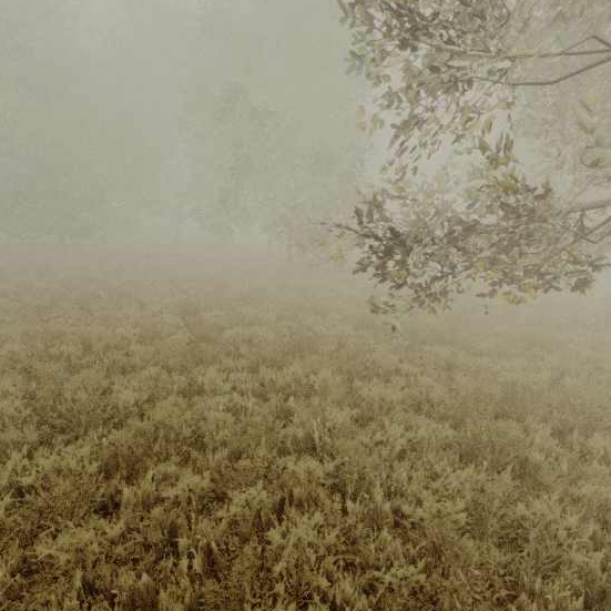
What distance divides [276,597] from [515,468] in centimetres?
340

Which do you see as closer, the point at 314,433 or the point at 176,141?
the point at 314,433

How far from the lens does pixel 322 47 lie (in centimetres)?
1645

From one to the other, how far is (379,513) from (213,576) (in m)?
1.69

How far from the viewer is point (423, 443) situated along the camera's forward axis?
4.38 meters

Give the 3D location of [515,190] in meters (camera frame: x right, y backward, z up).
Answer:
(1.91, -3.28, 1.04)

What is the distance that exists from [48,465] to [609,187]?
682 centimetres

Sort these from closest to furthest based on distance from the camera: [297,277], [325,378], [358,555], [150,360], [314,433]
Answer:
[358,555] → [314,433] → [325,378] → [150,360] → [297,277]

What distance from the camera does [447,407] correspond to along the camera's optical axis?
5.37 meters

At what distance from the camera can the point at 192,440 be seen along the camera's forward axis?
4.49 meters

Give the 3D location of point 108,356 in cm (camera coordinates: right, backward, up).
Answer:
(-360, -640, -94)

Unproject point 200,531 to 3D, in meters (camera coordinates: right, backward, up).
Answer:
(-0.95, -3.12, -2.04)

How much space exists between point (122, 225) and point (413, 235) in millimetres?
29604

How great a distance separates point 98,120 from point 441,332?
24536 millimetres

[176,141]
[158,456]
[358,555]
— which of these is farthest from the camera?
[176,141]

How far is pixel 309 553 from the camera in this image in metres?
2.90

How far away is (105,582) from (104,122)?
2702cm

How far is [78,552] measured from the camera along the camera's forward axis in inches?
122

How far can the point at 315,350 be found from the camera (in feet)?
26.5

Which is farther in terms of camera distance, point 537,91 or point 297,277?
point 297,277

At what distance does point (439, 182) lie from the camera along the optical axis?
709 cm

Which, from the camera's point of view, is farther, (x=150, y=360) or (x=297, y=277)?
(x=297, y=277)

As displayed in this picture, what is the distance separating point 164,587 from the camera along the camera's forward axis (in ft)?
9.66
